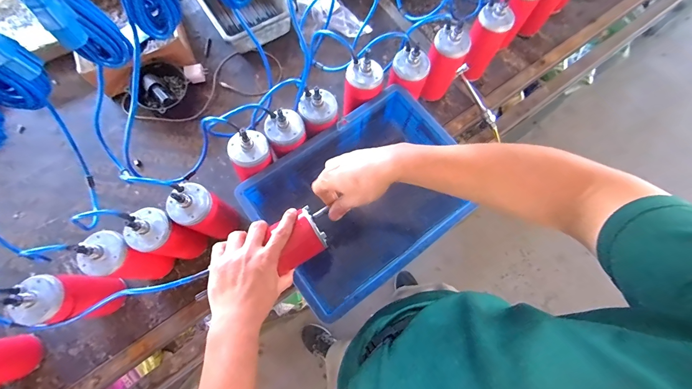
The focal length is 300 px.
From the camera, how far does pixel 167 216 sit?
1.701ft

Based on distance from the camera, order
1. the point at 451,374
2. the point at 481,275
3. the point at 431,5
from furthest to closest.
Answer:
the point at 481,275 → the point at 431,5 → the point at 451,374

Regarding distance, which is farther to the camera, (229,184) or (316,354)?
(316,354)

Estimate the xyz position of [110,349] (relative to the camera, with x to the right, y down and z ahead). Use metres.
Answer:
(-0.471, 0.310, 0.606)

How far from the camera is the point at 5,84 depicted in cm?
35.5

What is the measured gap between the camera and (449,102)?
777 mm

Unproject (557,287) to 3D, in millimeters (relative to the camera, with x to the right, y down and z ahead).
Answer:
(942, 413, 1351)

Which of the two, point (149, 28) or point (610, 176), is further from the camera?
point (149, 28)

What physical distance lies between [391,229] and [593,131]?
1502 millimetres

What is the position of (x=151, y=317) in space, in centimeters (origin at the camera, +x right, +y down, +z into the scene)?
(-39.8, 25.1, 62.1)

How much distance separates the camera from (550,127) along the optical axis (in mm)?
1575

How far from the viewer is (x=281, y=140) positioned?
0.561m

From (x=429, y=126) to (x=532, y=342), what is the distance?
436mm

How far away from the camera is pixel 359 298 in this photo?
50.6cm

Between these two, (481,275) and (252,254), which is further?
(481,275)

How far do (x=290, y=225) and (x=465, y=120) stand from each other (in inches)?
21.37

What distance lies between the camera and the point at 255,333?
376 mm

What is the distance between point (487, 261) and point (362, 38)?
1118 millimetres

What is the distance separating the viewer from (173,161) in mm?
722

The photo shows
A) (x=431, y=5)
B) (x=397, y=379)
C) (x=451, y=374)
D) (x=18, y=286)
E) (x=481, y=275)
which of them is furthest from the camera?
(x=481, y=275)

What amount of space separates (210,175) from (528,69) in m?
0.868

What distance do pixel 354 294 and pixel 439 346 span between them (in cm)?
20.0

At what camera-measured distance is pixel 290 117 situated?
57.1 cm
